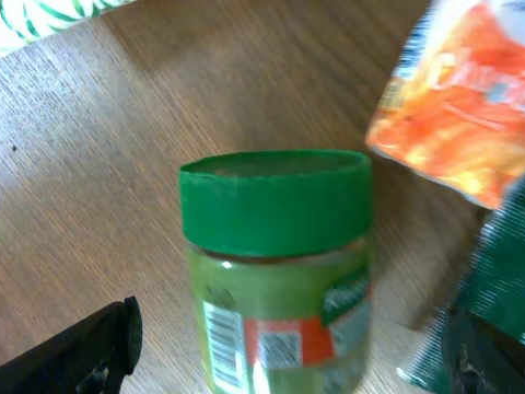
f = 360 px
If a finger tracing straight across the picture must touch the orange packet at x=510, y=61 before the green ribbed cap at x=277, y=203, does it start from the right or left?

right

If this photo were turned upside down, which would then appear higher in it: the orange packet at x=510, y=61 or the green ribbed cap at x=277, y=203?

the green ribbed cap

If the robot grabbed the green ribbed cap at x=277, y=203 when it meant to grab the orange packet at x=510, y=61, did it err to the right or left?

left

